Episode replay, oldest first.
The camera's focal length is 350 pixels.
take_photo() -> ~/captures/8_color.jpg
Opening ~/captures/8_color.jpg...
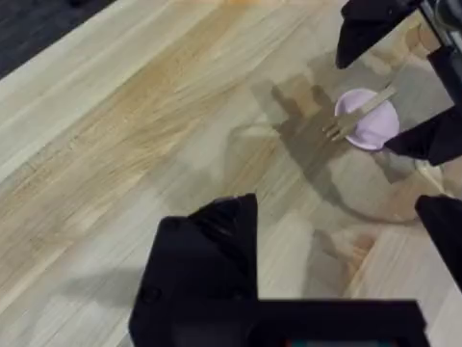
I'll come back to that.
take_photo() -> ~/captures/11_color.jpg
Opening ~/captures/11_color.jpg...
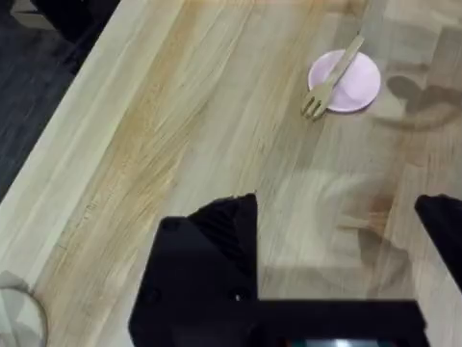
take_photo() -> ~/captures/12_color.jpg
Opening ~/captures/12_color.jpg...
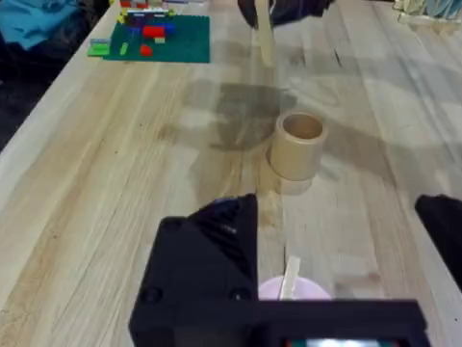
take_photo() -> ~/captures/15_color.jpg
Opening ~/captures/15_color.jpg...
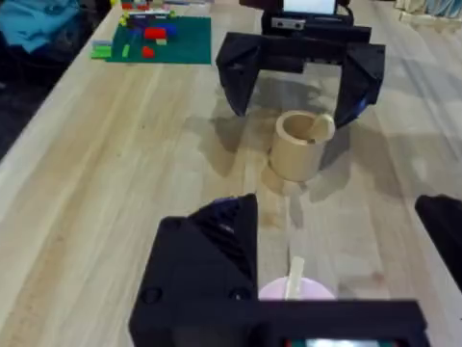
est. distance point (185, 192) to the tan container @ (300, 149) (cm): 13.2
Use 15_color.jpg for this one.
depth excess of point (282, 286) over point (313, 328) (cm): 21.6
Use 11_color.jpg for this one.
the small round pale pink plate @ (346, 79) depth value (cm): 39.2
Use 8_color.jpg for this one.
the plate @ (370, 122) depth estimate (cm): 40.5
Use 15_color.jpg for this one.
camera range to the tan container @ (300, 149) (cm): 36.3
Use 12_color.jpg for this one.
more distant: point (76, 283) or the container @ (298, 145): container @ (298, 145)
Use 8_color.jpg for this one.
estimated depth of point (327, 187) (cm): 37.6
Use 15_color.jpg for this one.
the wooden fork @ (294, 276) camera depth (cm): 30.5
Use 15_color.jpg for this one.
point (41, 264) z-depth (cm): 32.4
